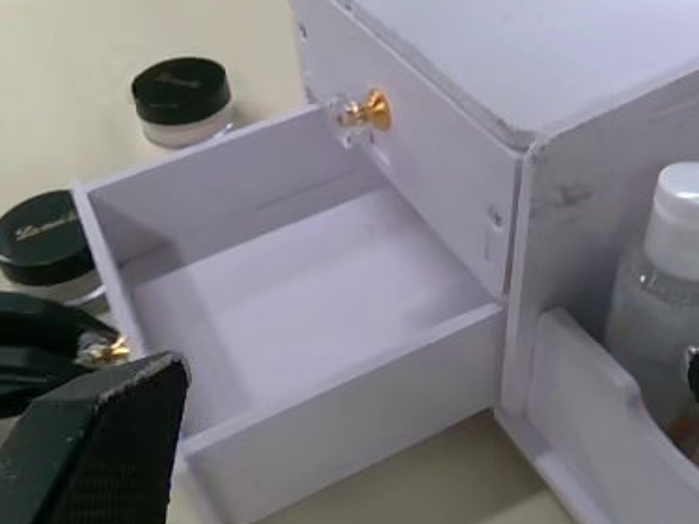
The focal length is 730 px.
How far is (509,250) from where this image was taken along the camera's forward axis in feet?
0.642

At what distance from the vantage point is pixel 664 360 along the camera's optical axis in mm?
187

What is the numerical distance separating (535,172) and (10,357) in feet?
0.570

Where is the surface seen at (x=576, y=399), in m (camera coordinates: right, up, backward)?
(0.064, -0.039, -0.202)

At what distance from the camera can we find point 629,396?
18.1 centimetres

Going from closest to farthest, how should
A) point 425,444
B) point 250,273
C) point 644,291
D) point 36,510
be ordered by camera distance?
point 36,510, point 644,291, point 425,444, point 250,273

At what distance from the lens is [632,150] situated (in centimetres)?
18.1

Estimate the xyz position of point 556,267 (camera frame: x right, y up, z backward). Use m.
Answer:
(0.056, -0.001, -0.196)

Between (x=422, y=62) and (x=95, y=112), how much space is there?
11.23 inches

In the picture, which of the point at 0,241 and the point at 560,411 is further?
the point at 0,241

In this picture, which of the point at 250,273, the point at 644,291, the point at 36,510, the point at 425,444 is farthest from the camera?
the point at 250,273

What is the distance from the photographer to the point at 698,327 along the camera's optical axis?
0.577 feet

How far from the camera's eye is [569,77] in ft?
0.615

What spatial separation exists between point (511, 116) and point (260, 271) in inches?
6.23

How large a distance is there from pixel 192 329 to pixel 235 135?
0.079 meters

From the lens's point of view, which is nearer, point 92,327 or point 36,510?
point 36,510

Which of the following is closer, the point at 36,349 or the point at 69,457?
the point at 69,457

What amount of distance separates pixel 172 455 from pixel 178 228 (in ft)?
0.763

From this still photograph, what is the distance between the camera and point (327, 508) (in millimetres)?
235

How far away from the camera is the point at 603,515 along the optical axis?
0.692 feet

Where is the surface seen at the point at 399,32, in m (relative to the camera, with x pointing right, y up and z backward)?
(0.015, 0.066, -0.216)

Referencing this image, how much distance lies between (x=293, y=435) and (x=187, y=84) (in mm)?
255

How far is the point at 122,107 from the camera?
1.441 feet
